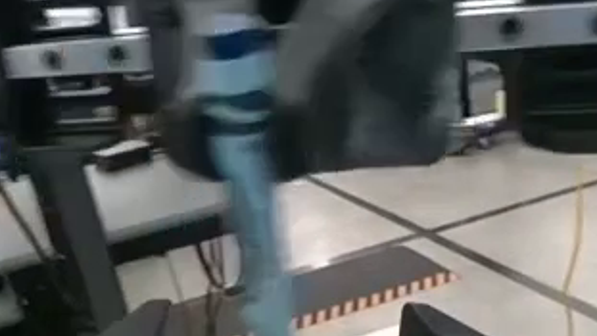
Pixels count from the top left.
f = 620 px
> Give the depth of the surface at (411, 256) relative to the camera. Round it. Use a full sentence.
Relative to the camera, the surface at (411, 256) sits at a depth of 10 ft.
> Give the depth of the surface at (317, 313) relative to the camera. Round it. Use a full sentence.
Relative to the camera, the surface at (317, 313) sits at a depth of 9 ft.
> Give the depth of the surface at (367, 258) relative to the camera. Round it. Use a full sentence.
Relative to the camera, the surface at (367, 258) sits at a depth of 11 ft.
